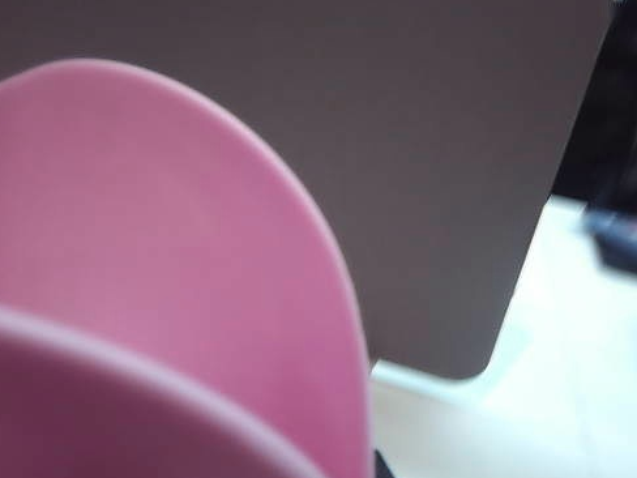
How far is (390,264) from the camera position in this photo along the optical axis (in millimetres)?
469

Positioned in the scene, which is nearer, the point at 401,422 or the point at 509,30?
the point at 509,30

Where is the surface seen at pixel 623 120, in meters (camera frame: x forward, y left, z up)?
(2.324, -1.199, 0.465)

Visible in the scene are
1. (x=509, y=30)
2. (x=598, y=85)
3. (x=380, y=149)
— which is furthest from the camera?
(x=598, y=85)

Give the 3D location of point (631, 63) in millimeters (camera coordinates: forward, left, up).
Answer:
(2271, -1201, 674)

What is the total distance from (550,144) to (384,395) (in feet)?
0.81

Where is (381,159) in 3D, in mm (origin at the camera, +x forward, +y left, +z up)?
(438, -47, 58)

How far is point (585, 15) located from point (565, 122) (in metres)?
0.07

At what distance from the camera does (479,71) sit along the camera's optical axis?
39.9 centimetres

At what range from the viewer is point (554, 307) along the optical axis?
721mm

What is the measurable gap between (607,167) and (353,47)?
7.506 ft

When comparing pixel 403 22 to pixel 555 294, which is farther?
pixel 555 294

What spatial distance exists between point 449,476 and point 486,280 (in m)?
0.15

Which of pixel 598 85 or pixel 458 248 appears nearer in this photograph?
pixel 458 248

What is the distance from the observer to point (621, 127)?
2.33 m

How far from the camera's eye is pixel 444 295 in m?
0.47

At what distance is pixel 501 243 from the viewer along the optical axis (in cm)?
44.1

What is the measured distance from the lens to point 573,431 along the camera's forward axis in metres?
0.51

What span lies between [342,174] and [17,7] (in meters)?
0.28

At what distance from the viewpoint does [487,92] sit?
402mm

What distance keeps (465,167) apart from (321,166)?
107 mm

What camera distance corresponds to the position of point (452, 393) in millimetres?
527

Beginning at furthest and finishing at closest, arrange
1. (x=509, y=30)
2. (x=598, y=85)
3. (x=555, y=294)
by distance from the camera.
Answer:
1. (x=598, y=85)
2. (x=555, y=294)
3. (x=509, y=30)
